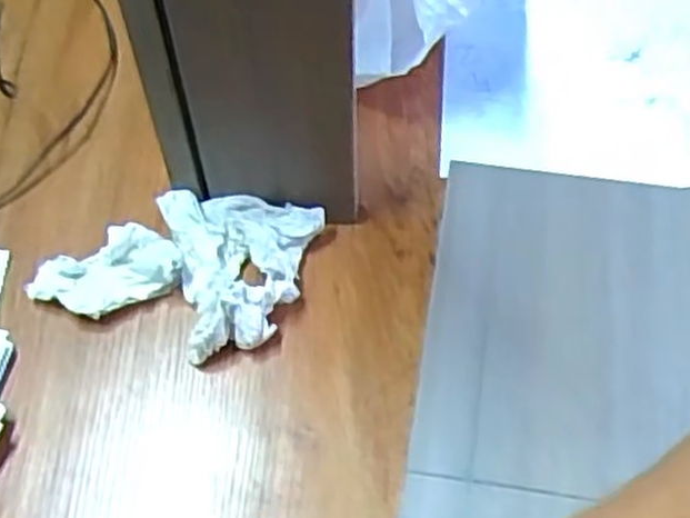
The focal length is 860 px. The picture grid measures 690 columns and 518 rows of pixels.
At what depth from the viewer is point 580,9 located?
0.606 metres

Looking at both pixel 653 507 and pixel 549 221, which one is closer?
pixel 653 507

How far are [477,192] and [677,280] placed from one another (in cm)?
12.4

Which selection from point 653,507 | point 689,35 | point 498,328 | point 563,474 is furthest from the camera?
point 689,35

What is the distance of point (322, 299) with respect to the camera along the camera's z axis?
49.6 cm

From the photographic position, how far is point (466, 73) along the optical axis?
22.99 inches

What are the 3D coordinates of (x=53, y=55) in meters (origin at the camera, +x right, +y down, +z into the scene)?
(-0.206, -0.144, 0.609)

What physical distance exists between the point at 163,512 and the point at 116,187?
0.693ft

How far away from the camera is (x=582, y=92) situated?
0.572m

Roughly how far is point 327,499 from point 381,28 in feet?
0.998

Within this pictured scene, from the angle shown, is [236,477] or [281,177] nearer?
[236,477]

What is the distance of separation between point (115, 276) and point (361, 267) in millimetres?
144

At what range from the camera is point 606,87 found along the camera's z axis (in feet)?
1.882

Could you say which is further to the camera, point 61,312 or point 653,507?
point 61,312

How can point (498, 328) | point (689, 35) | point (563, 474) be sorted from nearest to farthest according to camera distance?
1. point (563, 474)
2. point (498, 328)
3. point (689, 35)

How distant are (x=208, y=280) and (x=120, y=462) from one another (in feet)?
0.356

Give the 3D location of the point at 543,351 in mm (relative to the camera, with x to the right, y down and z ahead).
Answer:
(106, 50, 458)

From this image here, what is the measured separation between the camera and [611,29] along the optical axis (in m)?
0.594

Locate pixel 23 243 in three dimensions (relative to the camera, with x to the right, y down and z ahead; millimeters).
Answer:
(-195, -9, 521)

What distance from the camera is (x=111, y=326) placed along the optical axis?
48.9 centimetres

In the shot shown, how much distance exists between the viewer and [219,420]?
46.1cm

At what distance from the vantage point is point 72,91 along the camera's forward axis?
58.3 centimetres

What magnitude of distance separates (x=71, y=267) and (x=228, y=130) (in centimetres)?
12.4
